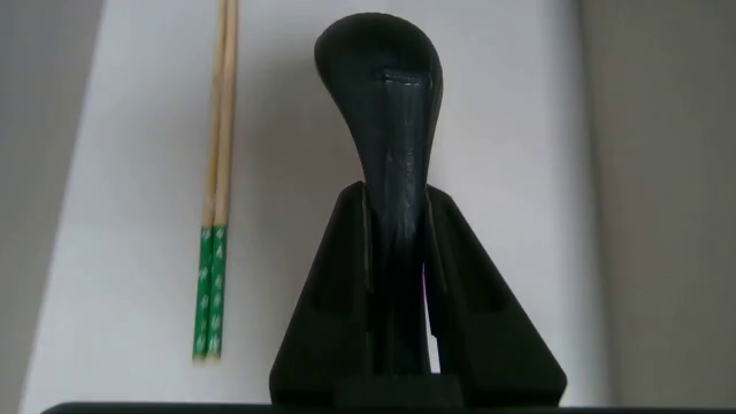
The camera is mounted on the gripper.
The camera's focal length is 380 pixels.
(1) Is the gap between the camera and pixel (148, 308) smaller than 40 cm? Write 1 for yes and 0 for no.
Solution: 1
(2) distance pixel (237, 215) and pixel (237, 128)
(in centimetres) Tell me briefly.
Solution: Around 5.2 cm.
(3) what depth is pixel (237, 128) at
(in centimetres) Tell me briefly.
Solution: Close to 22.2 cm.
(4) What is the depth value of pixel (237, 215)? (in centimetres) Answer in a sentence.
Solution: The camera is 21.6 cm from pixel (237, 215).
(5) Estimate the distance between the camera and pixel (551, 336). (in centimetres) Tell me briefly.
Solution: Maybe 21.9 cm.
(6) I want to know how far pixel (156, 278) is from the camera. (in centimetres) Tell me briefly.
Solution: About 20.5 cm from the camera.
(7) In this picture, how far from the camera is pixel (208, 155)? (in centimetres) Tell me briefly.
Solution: Close to 21.7 cm.
